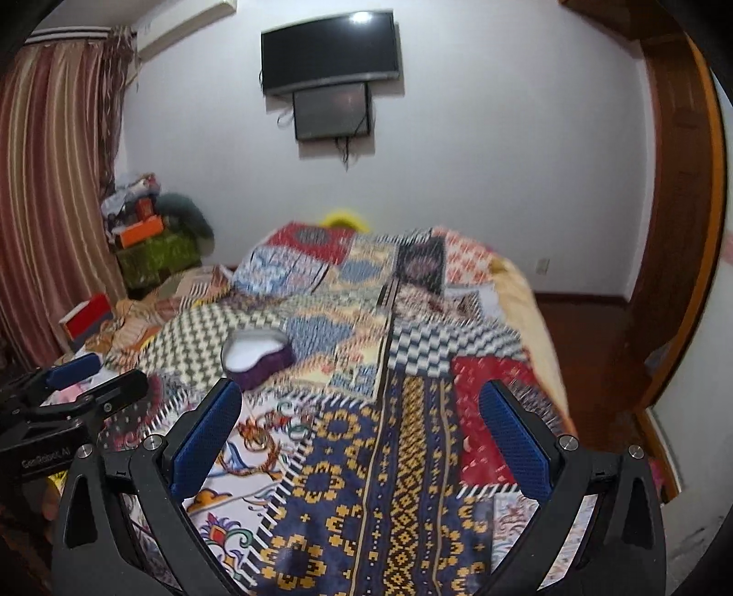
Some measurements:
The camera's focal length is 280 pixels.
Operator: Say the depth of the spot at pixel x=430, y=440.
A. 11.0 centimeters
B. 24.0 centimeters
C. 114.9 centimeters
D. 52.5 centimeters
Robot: B
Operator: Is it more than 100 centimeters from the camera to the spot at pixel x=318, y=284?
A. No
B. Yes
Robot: A
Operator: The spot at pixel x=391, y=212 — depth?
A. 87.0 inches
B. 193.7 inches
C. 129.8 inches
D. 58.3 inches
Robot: D
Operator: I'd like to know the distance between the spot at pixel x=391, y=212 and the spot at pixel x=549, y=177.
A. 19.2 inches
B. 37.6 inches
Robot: B
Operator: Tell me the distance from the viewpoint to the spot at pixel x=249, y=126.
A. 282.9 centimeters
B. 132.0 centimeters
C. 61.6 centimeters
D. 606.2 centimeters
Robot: B
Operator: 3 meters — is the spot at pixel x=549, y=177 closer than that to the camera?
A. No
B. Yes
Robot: B
